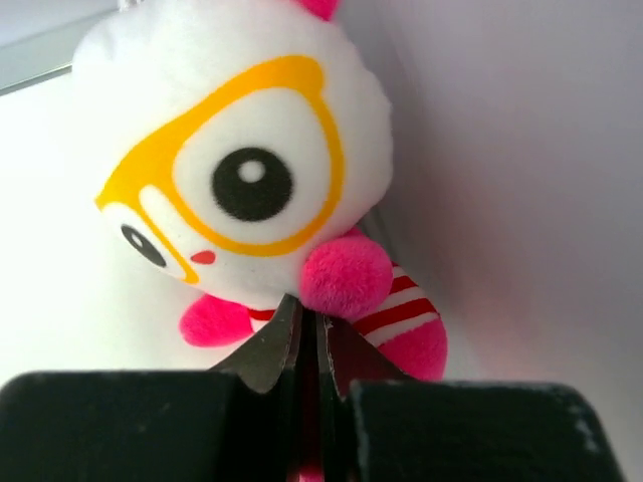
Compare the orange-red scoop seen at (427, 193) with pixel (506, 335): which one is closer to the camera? no orange-red scoop visible
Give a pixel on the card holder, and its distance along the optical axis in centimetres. can't see any card holder
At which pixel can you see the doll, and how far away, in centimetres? (241, 171), 10.5 centimetres
